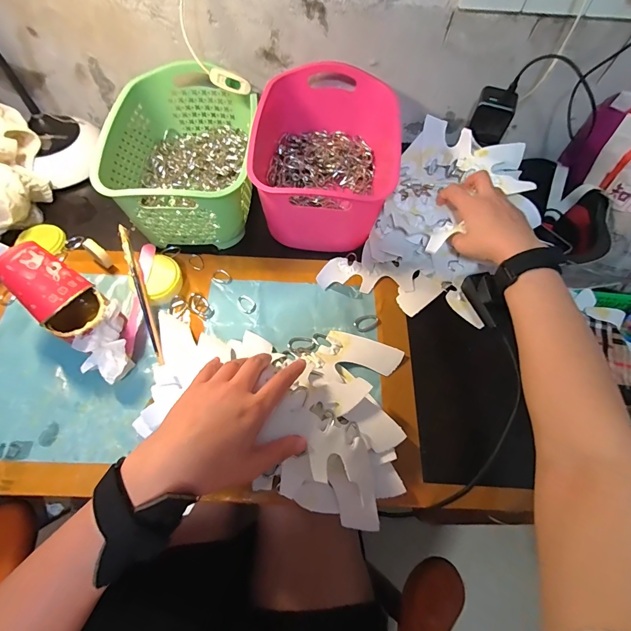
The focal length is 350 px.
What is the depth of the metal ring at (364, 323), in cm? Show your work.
Endpoints: (353, 324), (379, 324)
True size ≈ 3.6 cm
Size in pixels = 379 - 353 = 26 px
Depth = focal length · true size / size in pixels = 350 · 3.6 / 26 = 48.5 cm
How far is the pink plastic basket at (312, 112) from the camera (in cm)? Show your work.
Endpoints: (323, 61), (323, 252)
True size ≈ 29.2 cm
Size in pixels = 252 - 61 = 191 px
Depth = focal length · true size / size in pixels = 350 · 29.2 / 191 = 53.5 cm
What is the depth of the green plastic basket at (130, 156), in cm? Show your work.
Endpoints: (176, 61), (175, 245)
True size ≈ 27.7 cm
Size in pixels = √((176 - 175)² + (245 - 61)²) = 184 px
Depth = focal length · true size / size in pixels = 350 · 27.7 / 184 = 52.7 cm
